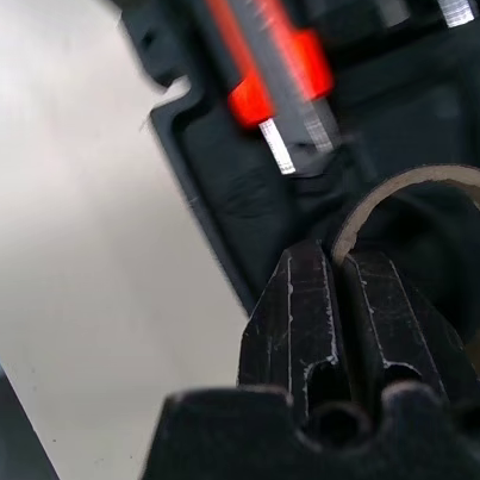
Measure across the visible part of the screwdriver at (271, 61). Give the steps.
Real size ≈ 3.0 cm
Edges: (225, 79), (320, 44)
Size in the image = sqrt((320 - 225)^2 + (79 - 44)^2) = 101 px
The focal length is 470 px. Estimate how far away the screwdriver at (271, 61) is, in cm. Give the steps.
Distance = focal length * real size / size in the image = 470 * 3.0 / 101 = 14.0 cm
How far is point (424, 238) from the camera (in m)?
0.142
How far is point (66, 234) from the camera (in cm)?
15.5
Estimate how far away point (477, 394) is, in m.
0.064
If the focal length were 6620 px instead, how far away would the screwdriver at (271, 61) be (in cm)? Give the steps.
Distance = focal length * real size / size in the image = 6620 * 3.0 / 101 = 196.6 cm
